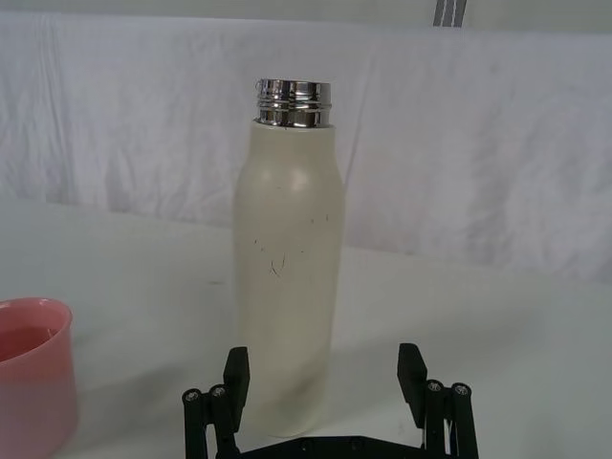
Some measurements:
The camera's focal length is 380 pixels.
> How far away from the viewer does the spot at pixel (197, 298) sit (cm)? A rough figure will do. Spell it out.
Forty-two centimetres
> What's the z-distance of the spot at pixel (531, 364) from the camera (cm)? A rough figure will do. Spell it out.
Thirty-five centimetres
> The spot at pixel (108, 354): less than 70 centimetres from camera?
Yes
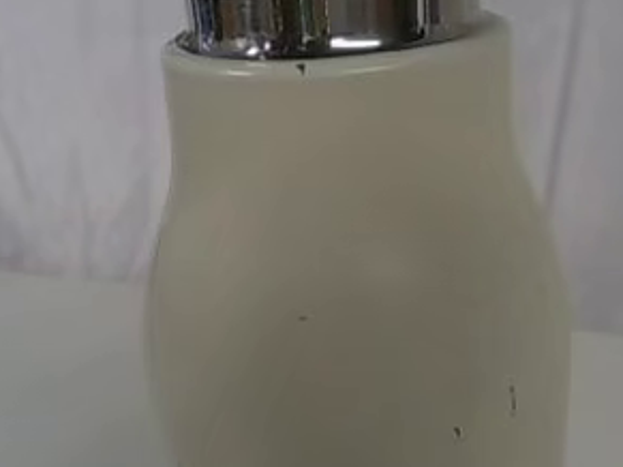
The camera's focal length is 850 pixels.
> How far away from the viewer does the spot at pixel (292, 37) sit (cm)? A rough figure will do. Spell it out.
Eleven centimetres
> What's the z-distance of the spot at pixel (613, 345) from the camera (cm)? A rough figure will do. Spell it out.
Forty-four centimetres
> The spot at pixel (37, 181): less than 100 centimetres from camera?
Yes
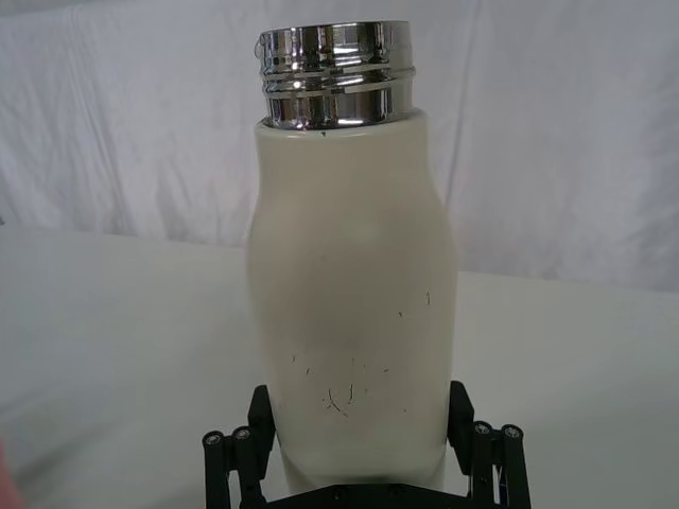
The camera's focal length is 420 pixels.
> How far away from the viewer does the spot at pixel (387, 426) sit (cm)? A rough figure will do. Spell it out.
Fourteen centimetres
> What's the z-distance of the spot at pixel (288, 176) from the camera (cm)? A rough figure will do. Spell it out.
Eleven centimetres
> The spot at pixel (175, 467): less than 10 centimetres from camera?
No
